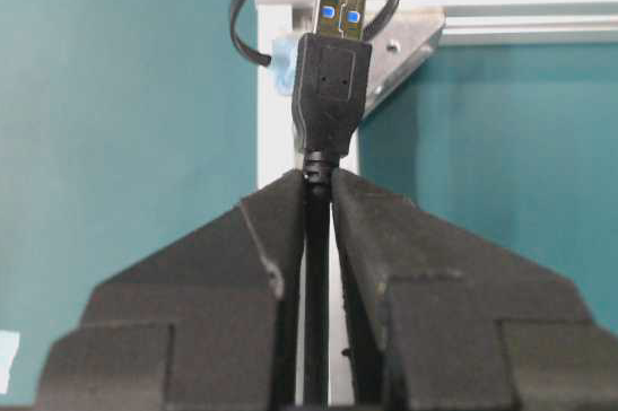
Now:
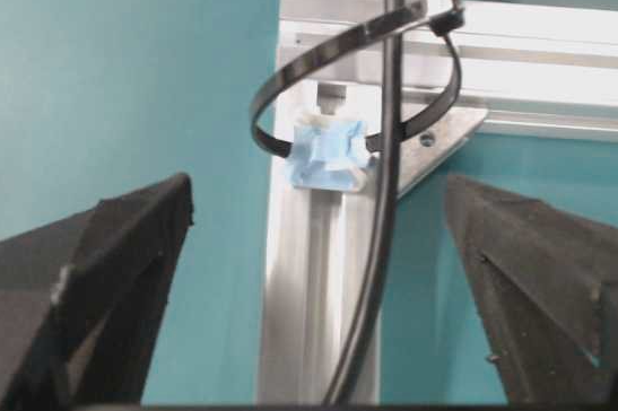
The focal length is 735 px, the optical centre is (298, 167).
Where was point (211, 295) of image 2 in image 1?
[217, 204]
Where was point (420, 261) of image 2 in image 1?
[400, 162]
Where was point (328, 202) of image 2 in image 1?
hidden
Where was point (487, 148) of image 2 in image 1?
[453, 59]
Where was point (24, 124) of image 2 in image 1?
[43, 74]
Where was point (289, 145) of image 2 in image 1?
[270, 57]
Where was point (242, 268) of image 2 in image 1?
[242, 179]
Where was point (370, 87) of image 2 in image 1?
hidden
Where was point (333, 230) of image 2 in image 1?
hidden
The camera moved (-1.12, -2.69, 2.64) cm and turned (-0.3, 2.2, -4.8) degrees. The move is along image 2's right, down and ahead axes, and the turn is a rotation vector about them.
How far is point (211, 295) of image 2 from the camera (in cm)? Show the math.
Same point in image 1: (217, 204)
Lens distortion: small
Without the rotation = (217, 204) rotated by (0.3, -2.2, 4.8) degrees = (186, 192)
Shift in y = 192 − 295 = -103 px
Pixels from centre = 192 − 167 = 25 px
Depth = (focal length × move down − pixels from centre × move ahead) ÷ shift = (735 × (-2.69) − 25 × 2.64) ÷ (-103) = (-1977.15 − 66) ÷ (-103) = -2043.15 ÷ (-103) = 19.8 cm
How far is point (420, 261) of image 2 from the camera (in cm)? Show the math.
Same point in image 1: (400, 162)
Lens distortion: small
Without the rotation = (400, 162) rotated by (0.3, -2.2, 4.8) degrees = (372, 166)
Shift in y = 166 − 261 = -95 px
Pixels from centre = 166 − 167 = -1 px
Depth = (focal length × move down − pixels from centre × move ahead) ÷ shift = (735 × (-2.69) − (-1) × 2.64) ÷ (-95) = (-1977.15 − (-2.64)) ÷ (-95) = -1974.51 ÷ (-95) = 20.8 cm
